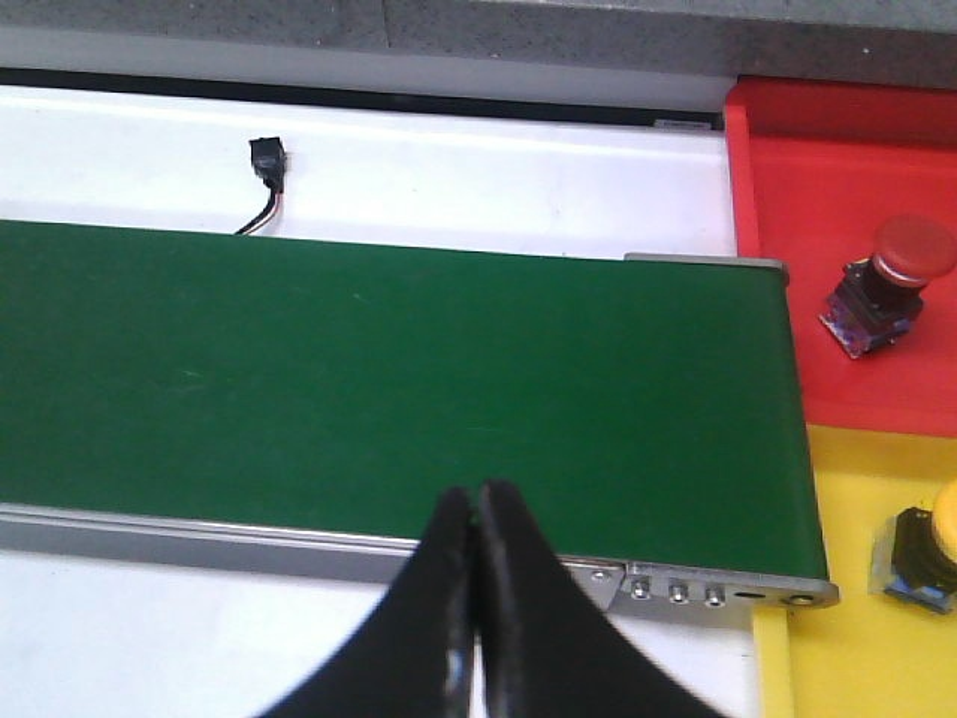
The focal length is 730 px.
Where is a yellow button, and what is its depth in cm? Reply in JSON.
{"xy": [945, 507], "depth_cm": 28.7}
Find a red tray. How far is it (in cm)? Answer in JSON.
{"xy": [832, 157], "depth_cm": 48.7}
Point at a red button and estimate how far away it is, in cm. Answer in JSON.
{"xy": [915, 247], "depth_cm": 35.0}
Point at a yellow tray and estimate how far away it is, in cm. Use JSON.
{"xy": [872, 657], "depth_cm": 32.5}
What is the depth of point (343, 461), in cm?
30.9
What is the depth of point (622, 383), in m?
0.33
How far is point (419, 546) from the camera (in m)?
0.09
